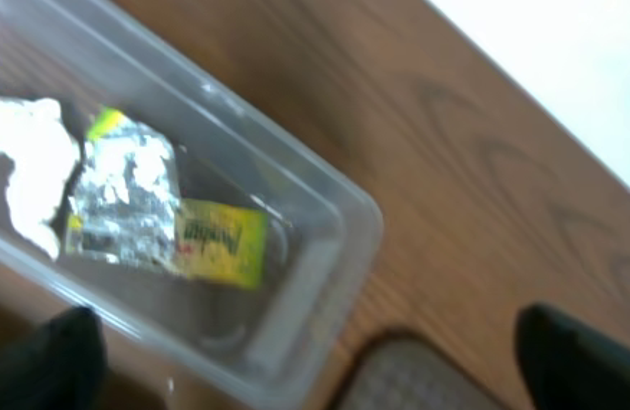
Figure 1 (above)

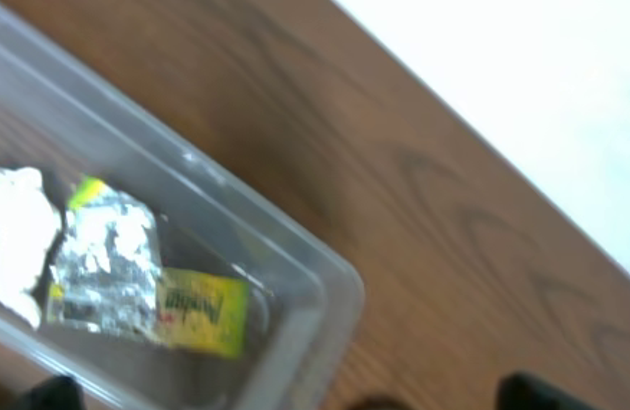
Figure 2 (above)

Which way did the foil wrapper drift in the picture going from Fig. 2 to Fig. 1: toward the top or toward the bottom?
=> Toward the top.
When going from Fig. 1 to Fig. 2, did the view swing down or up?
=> Up.
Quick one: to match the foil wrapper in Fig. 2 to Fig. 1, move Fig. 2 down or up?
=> Up.
